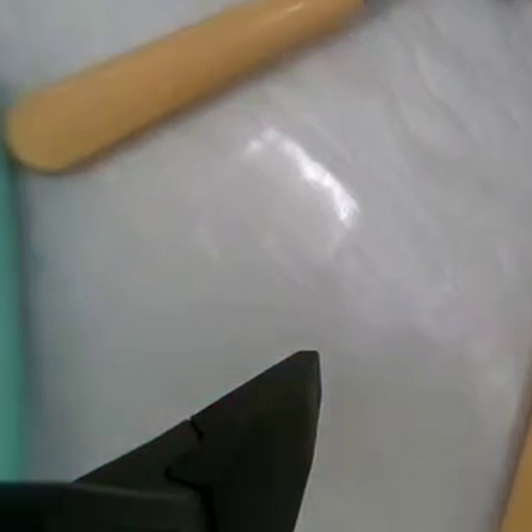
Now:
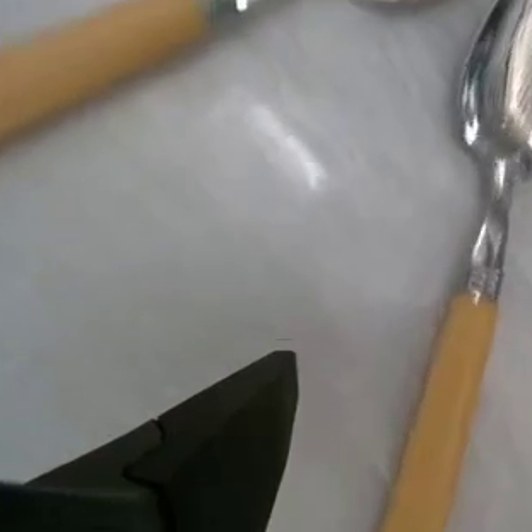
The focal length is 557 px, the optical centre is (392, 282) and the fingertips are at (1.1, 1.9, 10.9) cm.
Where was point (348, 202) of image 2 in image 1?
[479, 168]
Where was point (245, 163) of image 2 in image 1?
[388, 132]
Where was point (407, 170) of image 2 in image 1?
[530, 138]
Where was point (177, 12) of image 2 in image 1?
out of view
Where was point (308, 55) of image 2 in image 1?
[440, 32]
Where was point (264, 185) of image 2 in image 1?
[404, 153]
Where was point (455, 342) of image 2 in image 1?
out of view
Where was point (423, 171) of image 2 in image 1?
out of view
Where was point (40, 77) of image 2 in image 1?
[218, 50]
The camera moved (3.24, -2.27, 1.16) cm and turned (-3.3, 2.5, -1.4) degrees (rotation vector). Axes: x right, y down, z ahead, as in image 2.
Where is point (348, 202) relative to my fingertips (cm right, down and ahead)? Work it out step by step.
Same point in image 1: (479, 168)
Lens distortion: small
Without the rotation = (479, 168) rotated by (3.3, -2.5, 1.4) degrees = (458, 137)
Shift in x = 458 - 348 = 110 px
Pixels from centre = 458 - 392 = 66 px
Depth = (focal length * move right - pixels from centre * move ahead) / shift = (557 * 3.24 - 66 * 1.16) / 110 = (1804.68 - 76.56) / 110 = 1728.12 / 110 = 15.7 cm
Right of the camera = (x - centre x) * depth / focal length = (348 - 392) * 15.7 / 557 = -1.2 cm
Down from the camera = (y - centre y) * depth / focal length = (202 - 282) * 15.7 / 557 = -2.3 cm
From the fingertips = (right, down, depth) - fingertips = (-1.2, -2.3, 15.7) - (1.1, 1.9, 10.9) = (-2.3, -4.2, 4.8) cm
Is that point where the fingertips would close? no
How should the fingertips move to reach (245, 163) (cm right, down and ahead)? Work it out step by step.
Same point in image 1: (388, 132)
Lens distortion: small
Without the rotation = (388, 132) rotated by (3.3, -2.5, 1.4) degrees = (368, 96)
Shift in x = 368 - 245 = 123 px
Pixels from centre = 368 - 392 = -24 px
Depth = (focal length * move right - pixels from centre * move ahead) / shift = (557 * 3.24 - (-24) * 1.16) / 123 = (1804.68 - (-27.84)) / 123 = 1832.52 / 123 = 14.9 cm
Right of the camera = (x - centre x) * depth / focal length = (245 - 392) * 14.9 / 557 = -3.9 cm
Down from the camera = (y - centre y) * depth / focal length = (163 - 282) * 14.9 / 557 = -3.2 cm
From the fingertips = (right, down, depth) - fingertips = (-3.9, -3.2, 14.9) - (1.1, 1.9, 10.9) = (-5.0, -5.1, 4.0) cm
Is that point where the fingertips would close? no
